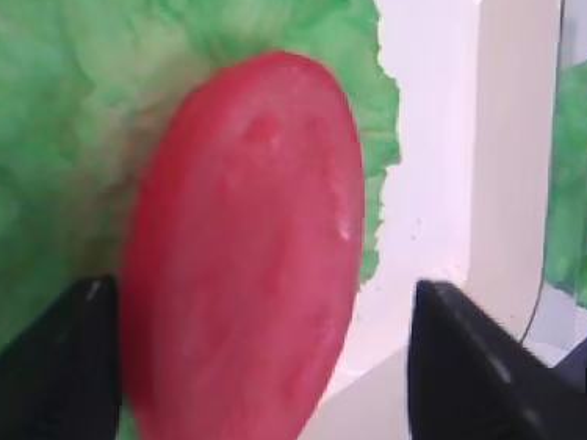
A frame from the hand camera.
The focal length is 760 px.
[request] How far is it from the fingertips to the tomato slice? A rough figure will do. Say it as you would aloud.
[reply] Ten millimetres
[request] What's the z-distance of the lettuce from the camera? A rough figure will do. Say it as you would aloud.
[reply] One hundred twenty-nine millimetres
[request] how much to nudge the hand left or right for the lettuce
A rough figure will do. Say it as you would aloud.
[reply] Left: thirty-two millimetres
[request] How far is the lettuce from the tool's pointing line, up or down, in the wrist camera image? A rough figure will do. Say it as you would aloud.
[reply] Up: twenty-nine millimetres
